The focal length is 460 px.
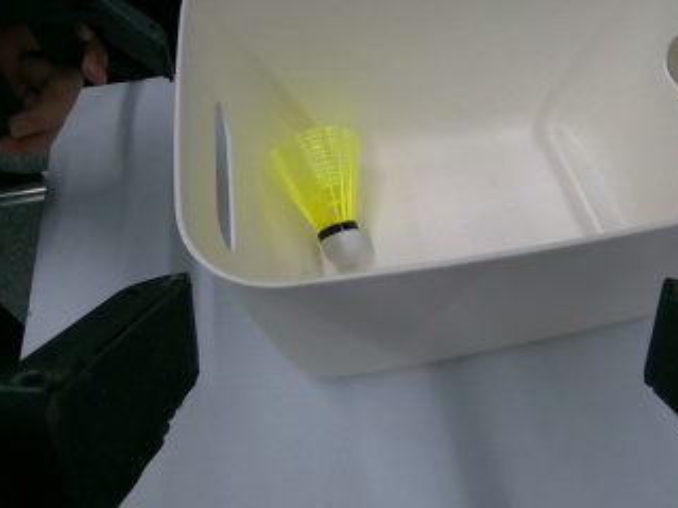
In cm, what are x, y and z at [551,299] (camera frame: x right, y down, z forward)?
(9.0, 1.9, 18.9)

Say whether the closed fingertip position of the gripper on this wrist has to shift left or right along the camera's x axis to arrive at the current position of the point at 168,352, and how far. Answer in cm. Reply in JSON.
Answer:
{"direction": "left", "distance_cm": 4.5}

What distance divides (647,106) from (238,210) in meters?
0.248

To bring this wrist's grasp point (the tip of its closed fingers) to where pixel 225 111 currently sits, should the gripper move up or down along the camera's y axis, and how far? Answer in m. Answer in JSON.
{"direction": "up", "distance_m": 0.080}

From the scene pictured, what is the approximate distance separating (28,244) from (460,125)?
1.135 meters

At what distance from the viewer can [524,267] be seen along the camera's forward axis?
0.149 meters

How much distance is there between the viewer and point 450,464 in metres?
0.244

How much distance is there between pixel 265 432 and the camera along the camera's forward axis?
0.262 meters

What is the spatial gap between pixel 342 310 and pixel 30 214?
4.112 ft

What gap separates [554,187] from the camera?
31.8 cm

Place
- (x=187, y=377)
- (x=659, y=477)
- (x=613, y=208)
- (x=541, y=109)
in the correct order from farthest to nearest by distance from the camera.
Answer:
1. (x=541, y=109)
2. (x=613, y=208)
3. (x=659, y=477)
4. (x=187, y=377)

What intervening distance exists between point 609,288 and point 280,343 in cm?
14.4

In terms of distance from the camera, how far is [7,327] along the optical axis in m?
0.453

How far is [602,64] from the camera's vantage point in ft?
0.953

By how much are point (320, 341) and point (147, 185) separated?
225 mm

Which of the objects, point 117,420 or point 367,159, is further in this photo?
point 367,159

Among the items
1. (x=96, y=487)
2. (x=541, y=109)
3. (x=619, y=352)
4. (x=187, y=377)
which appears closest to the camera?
(x=96, y=487)

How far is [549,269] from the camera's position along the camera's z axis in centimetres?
15.6

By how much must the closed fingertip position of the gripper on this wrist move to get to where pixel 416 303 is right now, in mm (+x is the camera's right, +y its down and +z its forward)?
(11, 12, 54)

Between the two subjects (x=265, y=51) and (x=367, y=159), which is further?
(x=367, y=159)

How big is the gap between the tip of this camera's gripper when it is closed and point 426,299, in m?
0.054

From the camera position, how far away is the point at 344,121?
32.2 cm

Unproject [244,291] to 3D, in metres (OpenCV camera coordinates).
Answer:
(-0.029, 0.012, 0.146)

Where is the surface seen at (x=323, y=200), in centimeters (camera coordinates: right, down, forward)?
(-0.9, -3.4, 28.7)

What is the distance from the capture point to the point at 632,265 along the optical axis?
168 mm

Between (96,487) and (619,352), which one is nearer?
(96,487)

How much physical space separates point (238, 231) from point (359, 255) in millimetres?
89
